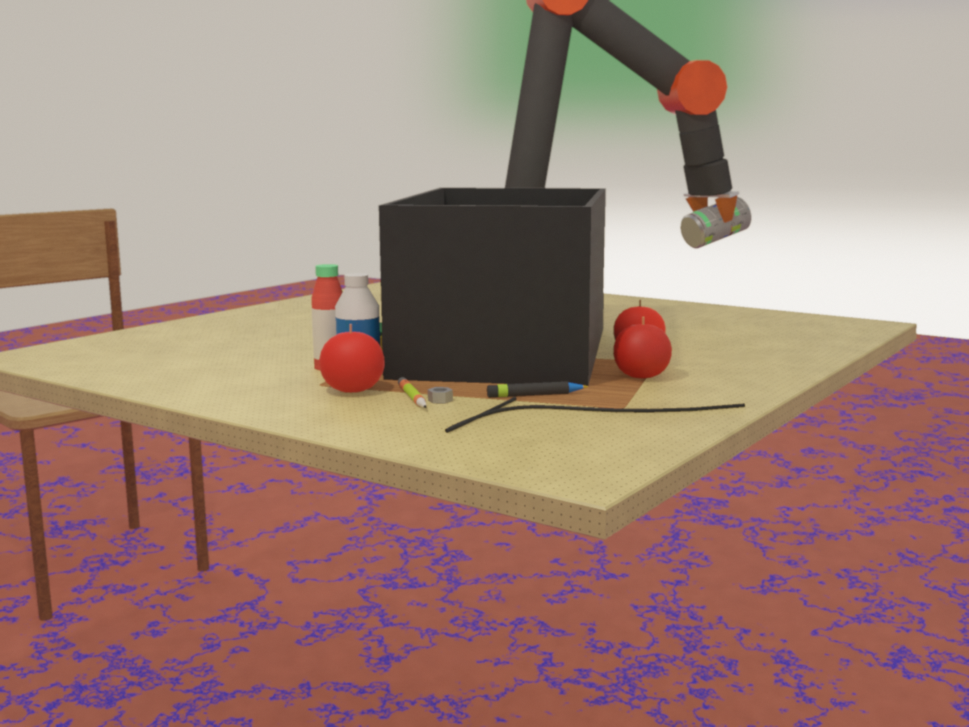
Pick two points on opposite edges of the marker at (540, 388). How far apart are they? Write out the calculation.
Physical size ≈ 12.2 cm
Opposite edges: (487, 391), (587, 386)
Size in the image = √((587 - 487)² + (391 - 386)²) = 100 px
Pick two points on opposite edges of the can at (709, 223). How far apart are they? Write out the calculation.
Physical size ≈ 13.5 cm
Opposite edges: (681, 235), (750, 208)
Size in the image = √((750 - 681)² + (235 - 208)²) = 74 px
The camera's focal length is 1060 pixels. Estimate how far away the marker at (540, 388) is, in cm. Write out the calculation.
Depth = focal length · physical size / size in the image = 1060 · 12.2 / 100 = 129.3 cm
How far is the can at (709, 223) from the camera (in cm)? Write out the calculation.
Depth = focal length · physical size / size in the image = 1060 · 13.5 / 74 = 193.4 cm
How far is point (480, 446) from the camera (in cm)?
106.6
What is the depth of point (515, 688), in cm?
202.3
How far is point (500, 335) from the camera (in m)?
1.31
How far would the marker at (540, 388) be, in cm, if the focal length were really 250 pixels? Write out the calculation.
Depth = focal length · physical size / size in the image = 250 · 12.2 / 100 = 30.5 cm
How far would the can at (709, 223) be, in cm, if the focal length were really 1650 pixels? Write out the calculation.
Depth = focal length · physical size / size in the image = 1650 · 13.5 / 74 = 301.0 cm
